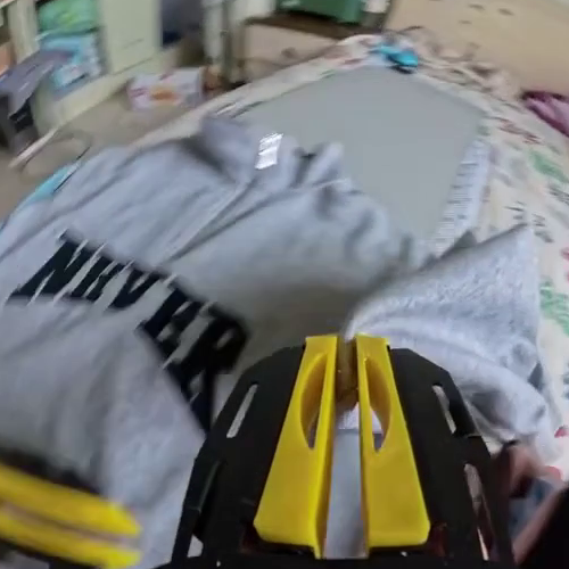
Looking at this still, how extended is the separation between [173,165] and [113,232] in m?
0.200

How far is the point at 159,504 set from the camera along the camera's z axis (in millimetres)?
276

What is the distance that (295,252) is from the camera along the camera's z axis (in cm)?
50.8

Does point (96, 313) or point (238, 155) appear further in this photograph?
point (238, 155)

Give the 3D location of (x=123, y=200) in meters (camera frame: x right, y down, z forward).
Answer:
(-0.302, -0.162, 0.569)

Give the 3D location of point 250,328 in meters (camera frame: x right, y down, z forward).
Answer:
(-0.045, 0.056, 0.419)

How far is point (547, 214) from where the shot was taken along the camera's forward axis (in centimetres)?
74.3

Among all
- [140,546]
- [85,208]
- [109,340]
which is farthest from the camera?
[85,208]

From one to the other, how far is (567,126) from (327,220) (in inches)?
76.49

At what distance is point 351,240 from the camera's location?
1.754 feet

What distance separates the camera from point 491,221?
65.5 cm

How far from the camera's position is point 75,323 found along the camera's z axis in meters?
0.396

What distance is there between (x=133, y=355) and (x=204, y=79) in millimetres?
2493

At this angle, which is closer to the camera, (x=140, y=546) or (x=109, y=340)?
(x=140, y=546)

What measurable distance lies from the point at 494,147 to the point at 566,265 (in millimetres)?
583

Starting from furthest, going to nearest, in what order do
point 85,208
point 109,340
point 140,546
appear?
point 85,208, point 109,340, point 140,546

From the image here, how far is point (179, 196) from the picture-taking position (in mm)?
577

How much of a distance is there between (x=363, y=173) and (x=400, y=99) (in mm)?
625

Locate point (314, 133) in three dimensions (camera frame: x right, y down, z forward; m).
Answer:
(0.064, -0.386, 0.784)

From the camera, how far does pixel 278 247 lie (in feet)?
1.672

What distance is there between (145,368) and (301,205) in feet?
1.208

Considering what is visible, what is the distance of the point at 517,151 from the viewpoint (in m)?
0.993

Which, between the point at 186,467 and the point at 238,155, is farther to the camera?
the point at 238,155
